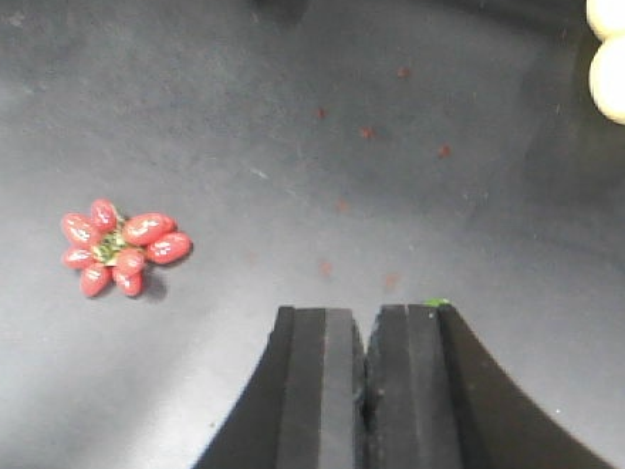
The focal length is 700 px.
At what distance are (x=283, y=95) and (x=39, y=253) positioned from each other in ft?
0.837

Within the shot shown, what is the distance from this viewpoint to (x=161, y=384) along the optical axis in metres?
0.563

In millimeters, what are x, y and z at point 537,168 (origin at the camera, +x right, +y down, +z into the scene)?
(204, -59, 623)

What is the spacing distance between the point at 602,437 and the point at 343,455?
1.666ft

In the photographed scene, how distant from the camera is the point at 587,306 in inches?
22.39

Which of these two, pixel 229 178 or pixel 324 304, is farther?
pixel 229 178

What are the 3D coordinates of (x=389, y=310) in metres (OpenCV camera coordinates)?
(0.013, 0.013, 0.117)

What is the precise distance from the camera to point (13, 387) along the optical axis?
570 mm

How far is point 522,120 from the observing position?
2.116ft

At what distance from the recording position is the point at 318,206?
0.617 metres

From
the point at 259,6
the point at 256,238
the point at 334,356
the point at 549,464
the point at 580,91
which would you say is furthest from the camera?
the point at 259,6

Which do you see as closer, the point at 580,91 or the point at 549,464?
the point at 549,464

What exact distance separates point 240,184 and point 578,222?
0.299 metres

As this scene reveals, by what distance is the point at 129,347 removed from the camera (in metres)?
0.576

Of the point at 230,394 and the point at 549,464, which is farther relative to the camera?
the point at 230,394

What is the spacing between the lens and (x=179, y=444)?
546 millimetres

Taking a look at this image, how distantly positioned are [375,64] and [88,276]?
327 mm

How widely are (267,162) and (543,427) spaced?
1.859 feet

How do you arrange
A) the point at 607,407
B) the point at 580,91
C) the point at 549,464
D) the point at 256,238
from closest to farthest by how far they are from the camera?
the point at 549,464 → the point at 607,407 → the point at 256,238 → the point at 580,91

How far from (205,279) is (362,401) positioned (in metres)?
0.509

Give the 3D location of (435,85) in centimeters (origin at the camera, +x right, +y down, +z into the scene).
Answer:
(11.9, -14.4, 66.6)

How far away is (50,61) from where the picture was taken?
69.6 cm

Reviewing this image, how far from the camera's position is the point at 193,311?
0.584 metres
